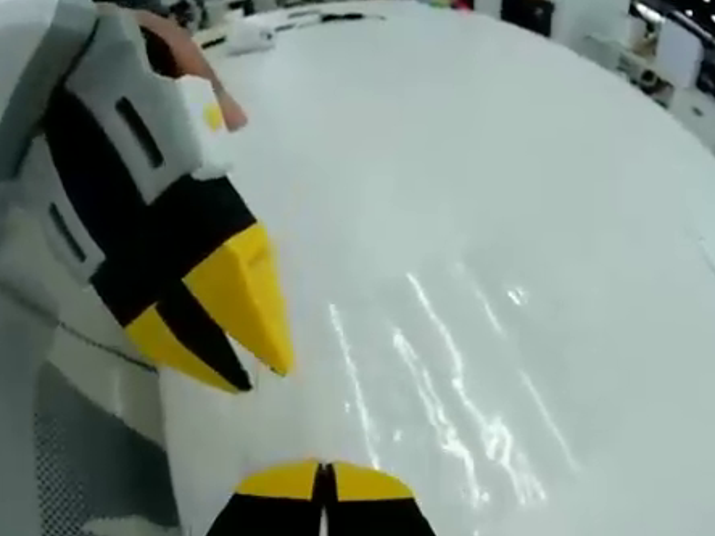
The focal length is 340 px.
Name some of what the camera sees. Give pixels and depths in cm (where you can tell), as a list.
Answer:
- white tabletop (561,174): 31.6 cm
- clear bag (432,399)

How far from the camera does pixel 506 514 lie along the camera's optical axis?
0.444ft

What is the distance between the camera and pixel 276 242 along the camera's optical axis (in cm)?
25.6

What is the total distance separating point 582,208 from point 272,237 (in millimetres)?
294

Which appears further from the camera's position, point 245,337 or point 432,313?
point 432,313

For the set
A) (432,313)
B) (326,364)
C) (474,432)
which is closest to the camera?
(474,432)

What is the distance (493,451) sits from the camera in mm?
159

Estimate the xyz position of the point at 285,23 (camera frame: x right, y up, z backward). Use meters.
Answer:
(-0.200, 0.790, -0.866)

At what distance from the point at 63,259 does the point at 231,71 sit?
0.61m

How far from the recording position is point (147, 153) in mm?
79

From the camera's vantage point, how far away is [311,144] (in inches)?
13.61

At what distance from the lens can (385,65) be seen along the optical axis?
1.695ft

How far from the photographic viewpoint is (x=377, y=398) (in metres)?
0.18

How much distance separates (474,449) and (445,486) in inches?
1.03

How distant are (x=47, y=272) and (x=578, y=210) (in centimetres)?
46.9

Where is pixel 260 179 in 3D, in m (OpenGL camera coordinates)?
(-0.091, 0.086, -0.309)

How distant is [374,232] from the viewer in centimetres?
26.0

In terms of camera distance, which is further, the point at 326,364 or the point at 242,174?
the point at 242,174
